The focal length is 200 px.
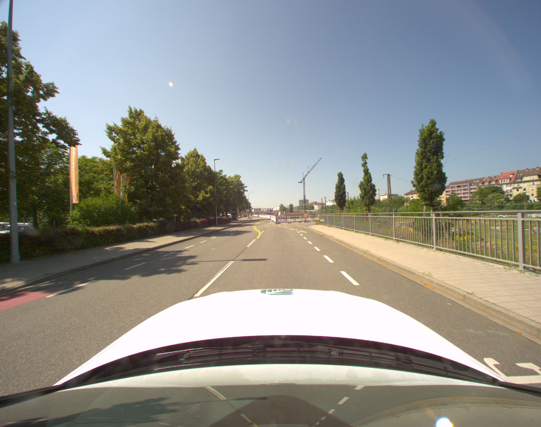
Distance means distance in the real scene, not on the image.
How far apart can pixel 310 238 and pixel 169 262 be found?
797cm

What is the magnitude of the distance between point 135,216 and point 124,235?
333 cm

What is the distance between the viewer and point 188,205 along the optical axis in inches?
835

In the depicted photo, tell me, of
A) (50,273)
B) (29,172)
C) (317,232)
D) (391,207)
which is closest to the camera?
(50,273)

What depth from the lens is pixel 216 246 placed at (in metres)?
10.4

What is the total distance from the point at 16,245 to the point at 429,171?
1657cm

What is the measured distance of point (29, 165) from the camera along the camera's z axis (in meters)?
8.62

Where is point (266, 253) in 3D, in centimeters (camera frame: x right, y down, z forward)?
(-33, 160, 808)

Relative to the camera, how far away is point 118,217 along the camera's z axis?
545 inches

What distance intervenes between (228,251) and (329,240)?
5633 millimetres

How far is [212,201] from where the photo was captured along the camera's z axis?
29304 mm

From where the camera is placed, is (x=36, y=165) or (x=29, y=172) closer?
(x=29, y=172)

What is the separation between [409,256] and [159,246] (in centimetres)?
1107

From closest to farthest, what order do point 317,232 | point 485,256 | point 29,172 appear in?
point 485,256, point 29,172, point 317,232

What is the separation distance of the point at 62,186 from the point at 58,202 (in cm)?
192

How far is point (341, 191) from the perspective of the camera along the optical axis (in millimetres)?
23991

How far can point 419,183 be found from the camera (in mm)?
9753

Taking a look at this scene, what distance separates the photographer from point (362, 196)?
55.2 ft

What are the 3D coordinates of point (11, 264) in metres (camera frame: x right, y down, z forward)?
(-8.69, 1.71, 6.68)

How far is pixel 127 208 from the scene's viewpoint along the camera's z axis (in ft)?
47.3

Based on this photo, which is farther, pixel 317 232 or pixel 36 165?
pixel 317 232

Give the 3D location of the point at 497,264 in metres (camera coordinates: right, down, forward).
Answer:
(5.43, 1.25, 4.93)

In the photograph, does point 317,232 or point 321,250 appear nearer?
point 321,250
